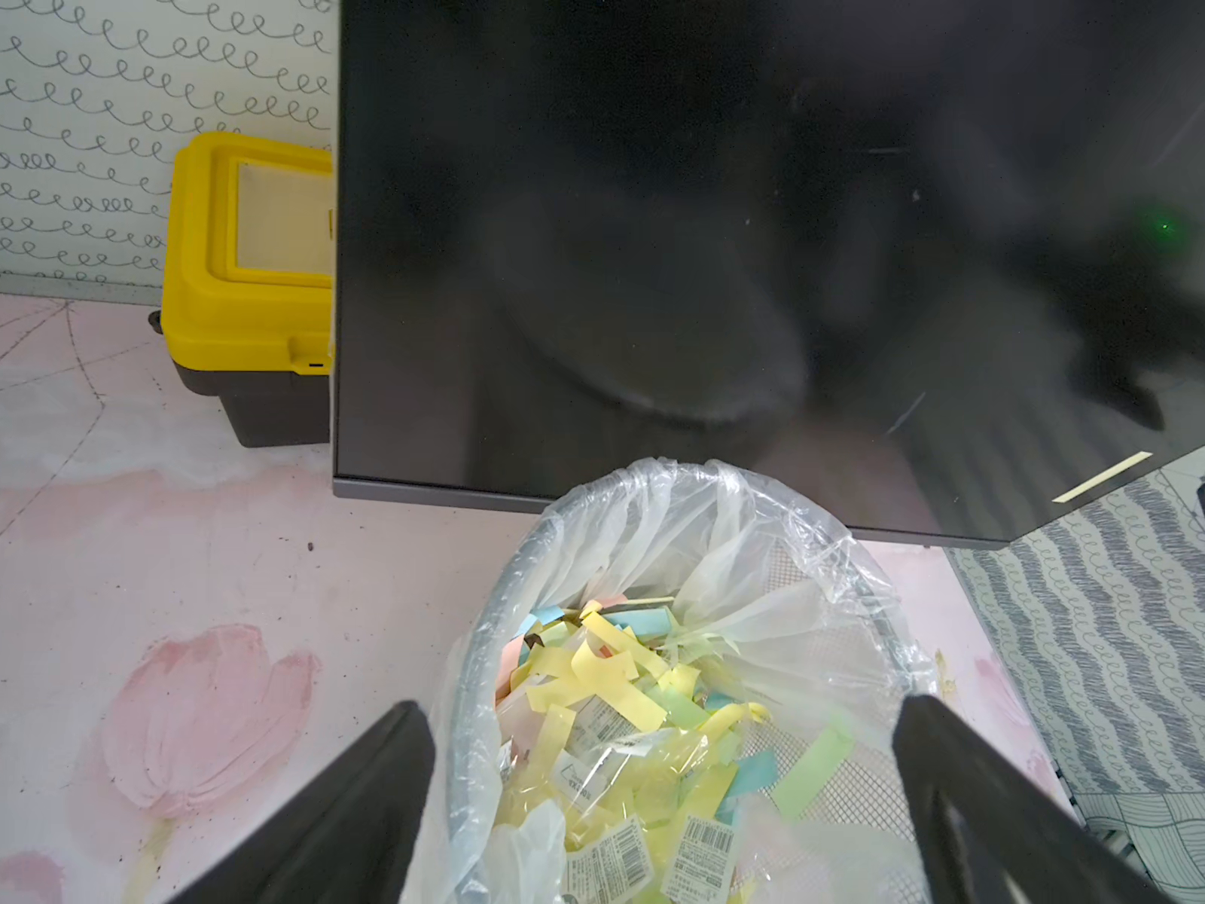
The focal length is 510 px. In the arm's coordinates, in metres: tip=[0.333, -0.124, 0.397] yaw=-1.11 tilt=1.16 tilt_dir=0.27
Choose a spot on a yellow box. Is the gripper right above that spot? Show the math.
Yellow box: pixel (249, 258)
Where the gripper would land: (459, 822)
Gap right in the picture ≈ -0.208 m
Gap up in the picture ≈ 0.265 m
Picture right, in the arm's axes = (cos(yaw), sin(yaw)) = (cos(-1.11), sin(-1.11)) = (0.445, -0.896)
Picture up, in the arm's axes = (-sin(yaw), cos(yaw)) = (0.896, 0.445)
Move = gap right × picture right + gap up × picture up = -0.208 × (0.445, -0.896) + 0.265 × (0.896, 0.445) = (0.145, 0.304) m
Target = tip + move = (0.333, -0.124) + (0.145, 0.304) = (0.478, 0.180) m
Length of the move = √(0.145² + 0.304²) = 0.337 m
Lined up (within 0.02 m)? 0.337 ≥ 0.02, so no
